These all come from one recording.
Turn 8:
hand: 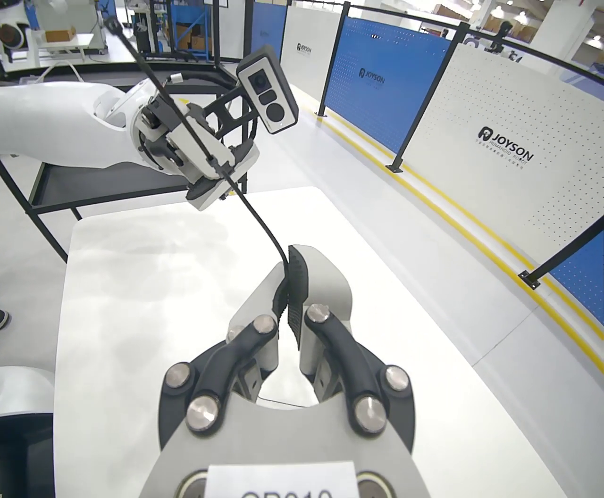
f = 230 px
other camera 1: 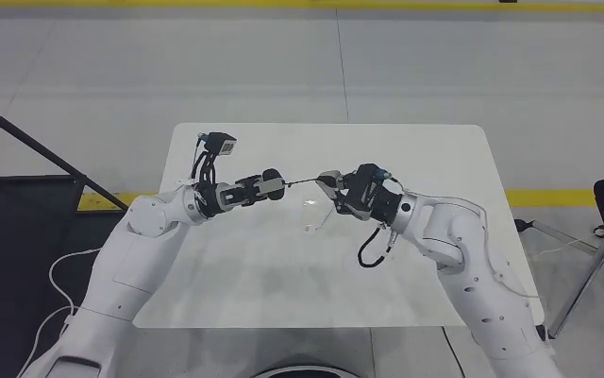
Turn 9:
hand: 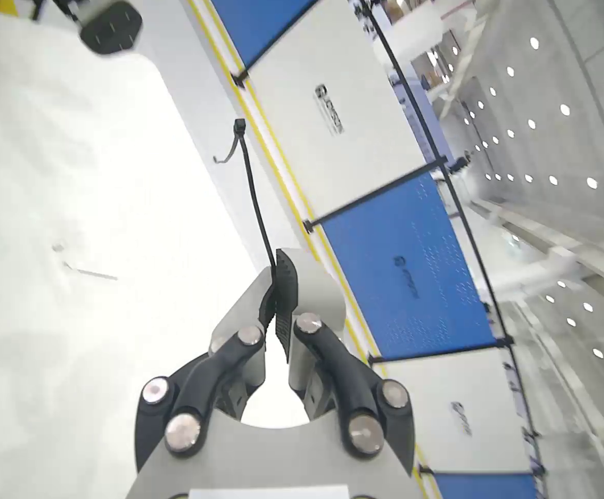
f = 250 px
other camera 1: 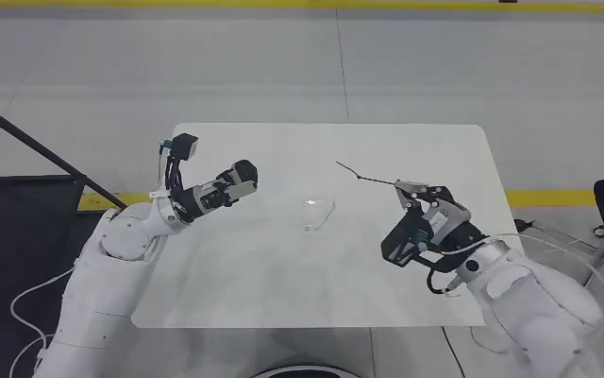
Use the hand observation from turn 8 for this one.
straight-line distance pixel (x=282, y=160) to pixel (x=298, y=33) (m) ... 2.04
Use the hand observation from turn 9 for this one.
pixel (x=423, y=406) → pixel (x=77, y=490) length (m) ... 2.78
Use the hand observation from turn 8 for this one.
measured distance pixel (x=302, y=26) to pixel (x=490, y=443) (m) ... 3.72
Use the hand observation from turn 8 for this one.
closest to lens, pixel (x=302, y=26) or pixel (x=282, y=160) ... pixel (x=282, y=160)
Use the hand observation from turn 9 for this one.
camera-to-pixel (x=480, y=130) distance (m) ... 6.68
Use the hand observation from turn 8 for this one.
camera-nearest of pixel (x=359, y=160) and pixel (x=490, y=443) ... pixel (x=490, y=443)
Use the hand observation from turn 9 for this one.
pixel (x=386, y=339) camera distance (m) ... 2.31
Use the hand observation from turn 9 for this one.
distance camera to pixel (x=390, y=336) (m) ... 2.29
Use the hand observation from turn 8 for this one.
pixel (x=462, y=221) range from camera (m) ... 1.67
